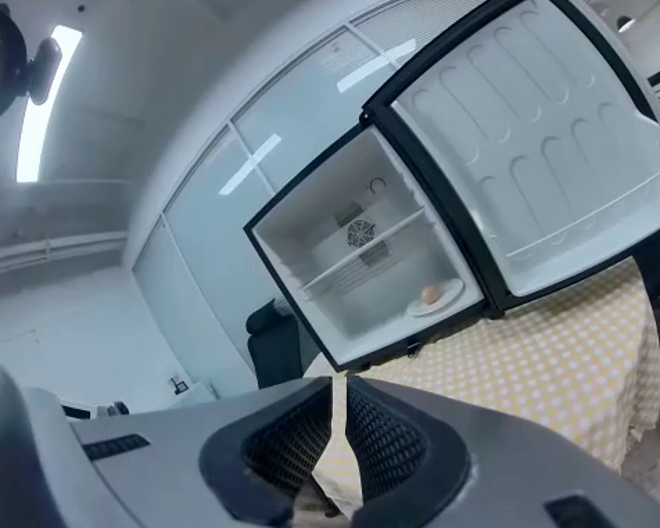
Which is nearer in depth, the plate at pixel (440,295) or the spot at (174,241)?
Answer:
The plate at pixel (440,295) is closer.
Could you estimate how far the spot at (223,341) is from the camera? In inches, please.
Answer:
About 67.2 in from the camera.
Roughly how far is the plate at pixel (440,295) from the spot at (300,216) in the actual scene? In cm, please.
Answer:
I get 43.1 cm.
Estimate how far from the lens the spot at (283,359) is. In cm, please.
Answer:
I'd estimate 120.0 cm.
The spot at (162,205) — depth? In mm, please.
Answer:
About 1732 mm.
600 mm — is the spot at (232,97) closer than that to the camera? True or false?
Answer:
False
